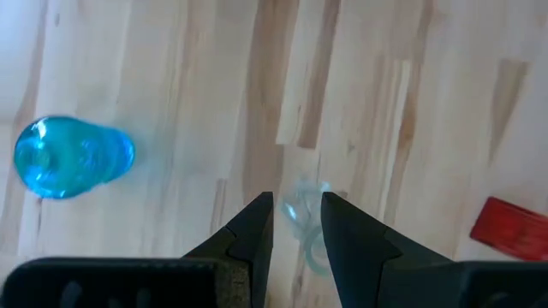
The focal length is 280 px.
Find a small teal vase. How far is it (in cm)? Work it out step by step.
Location: (74, 157)
Edge pixels: (74, 118), (74, 196)
Size in the image = 196 - 118 = 78 px
True size: about 6.7 cm
Depth = focal length * true size / size in the image = 280 * 6.7 / 78 = 24.1 cm
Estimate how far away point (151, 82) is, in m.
0.301
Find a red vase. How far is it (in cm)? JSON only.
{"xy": [512, 227], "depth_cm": 26.8}
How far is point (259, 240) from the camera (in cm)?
6.7
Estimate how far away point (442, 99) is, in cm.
30.1
